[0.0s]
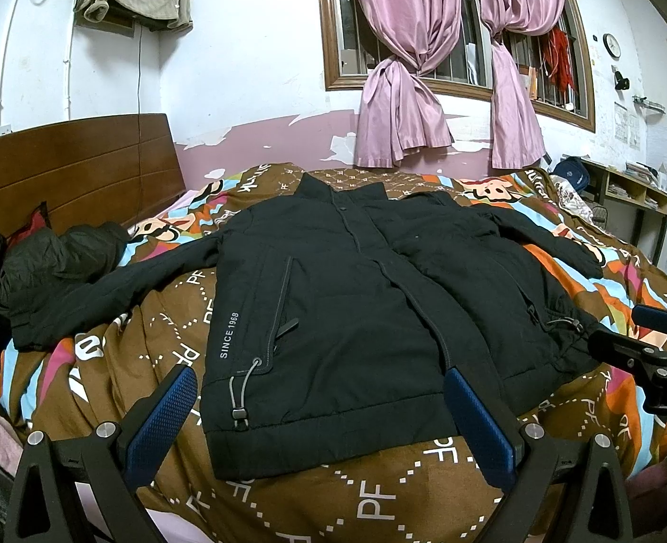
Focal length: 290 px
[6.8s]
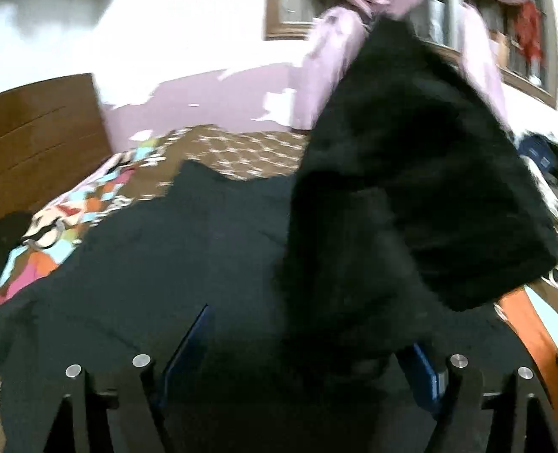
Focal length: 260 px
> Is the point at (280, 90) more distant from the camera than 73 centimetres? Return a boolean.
True
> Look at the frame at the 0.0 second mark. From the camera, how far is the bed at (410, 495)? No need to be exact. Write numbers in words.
Sixteen centimetres.
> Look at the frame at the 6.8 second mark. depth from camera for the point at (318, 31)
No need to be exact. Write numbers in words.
Eighty-two centimetres.
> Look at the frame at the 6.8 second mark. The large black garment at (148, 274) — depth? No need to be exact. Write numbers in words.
Twenty-four centimetres.
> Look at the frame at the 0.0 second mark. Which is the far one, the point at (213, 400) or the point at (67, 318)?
The point at (67, 318).
